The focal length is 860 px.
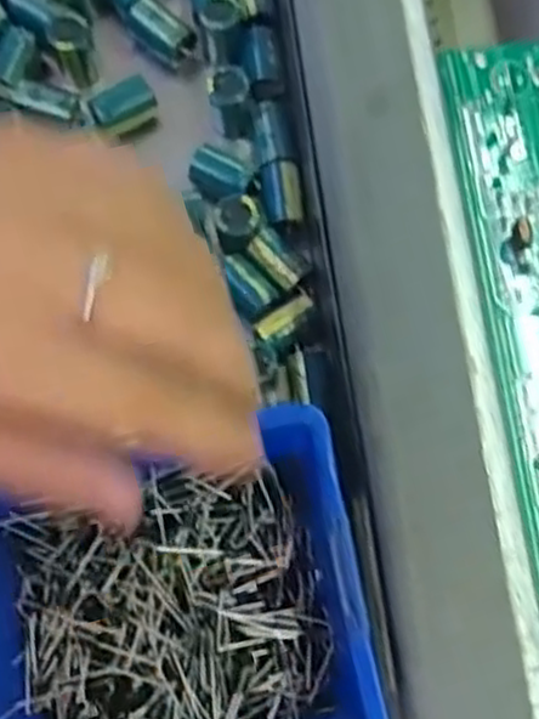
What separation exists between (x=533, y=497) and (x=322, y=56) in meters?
0.183

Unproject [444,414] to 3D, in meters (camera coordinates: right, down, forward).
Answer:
(0.062, 0.020, 0.297)

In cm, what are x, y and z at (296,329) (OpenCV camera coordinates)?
(1.2, -1.1, 34.9)

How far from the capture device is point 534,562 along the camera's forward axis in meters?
0.284

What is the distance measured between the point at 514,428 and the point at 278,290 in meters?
0.114

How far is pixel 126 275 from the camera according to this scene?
0.642ft

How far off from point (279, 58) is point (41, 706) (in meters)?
0.281

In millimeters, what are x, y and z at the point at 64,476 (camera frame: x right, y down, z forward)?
(-49, 29, 210)

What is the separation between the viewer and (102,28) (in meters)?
0.418

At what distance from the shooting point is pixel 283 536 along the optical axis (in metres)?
0.309

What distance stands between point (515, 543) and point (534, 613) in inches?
0.95

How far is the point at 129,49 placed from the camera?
422 mm

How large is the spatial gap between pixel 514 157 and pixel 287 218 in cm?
9.5

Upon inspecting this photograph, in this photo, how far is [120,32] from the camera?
1.373ft

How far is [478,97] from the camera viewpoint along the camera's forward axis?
1.122ft

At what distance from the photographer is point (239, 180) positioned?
37.4cm

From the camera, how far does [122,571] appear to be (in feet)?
0.991
